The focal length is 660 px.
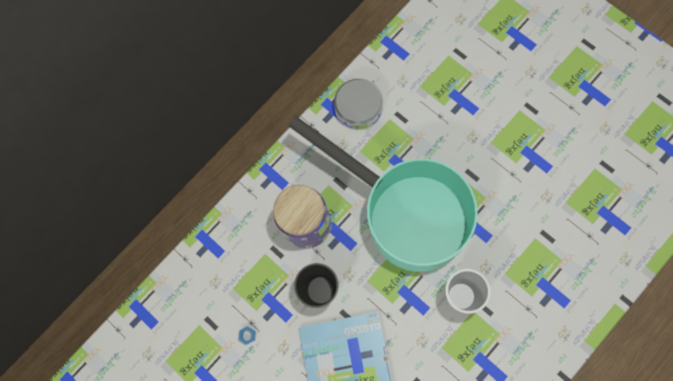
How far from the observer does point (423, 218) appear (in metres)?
1.122

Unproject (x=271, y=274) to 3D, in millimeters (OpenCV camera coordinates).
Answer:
(-109, 141, 1121)

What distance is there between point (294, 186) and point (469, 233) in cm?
28.5

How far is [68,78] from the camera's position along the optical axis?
1.153m

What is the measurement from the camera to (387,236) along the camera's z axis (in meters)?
1.119

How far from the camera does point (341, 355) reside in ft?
3.510

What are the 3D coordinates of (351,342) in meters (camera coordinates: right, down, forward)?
(0.024, 0.246, 1.074)

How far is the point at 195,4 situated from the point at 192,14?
2.4cm

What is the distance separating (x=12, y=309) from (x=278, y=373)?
0.817 m

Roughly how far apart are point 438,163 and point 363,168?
11.8cm

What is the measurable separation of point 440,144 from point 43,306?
3.664 ft

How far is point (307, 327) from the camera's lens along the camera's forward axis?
1084mm

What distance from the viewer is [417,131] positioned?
1.164m

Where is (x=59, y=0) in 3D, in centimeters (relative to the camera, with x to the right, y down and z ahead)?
(-42.2, -29.0, 101.3)

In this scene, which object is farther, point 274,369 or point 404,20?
point 404,20

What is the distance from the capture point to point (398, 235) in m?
1.118

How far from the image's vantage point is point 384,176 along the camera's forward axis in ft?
3.470

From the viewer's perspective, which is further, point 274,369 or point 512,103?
point 512,103

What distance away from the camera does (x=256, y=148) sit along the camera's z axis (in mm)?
1861

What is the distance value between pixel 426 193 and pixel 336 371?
0.331m
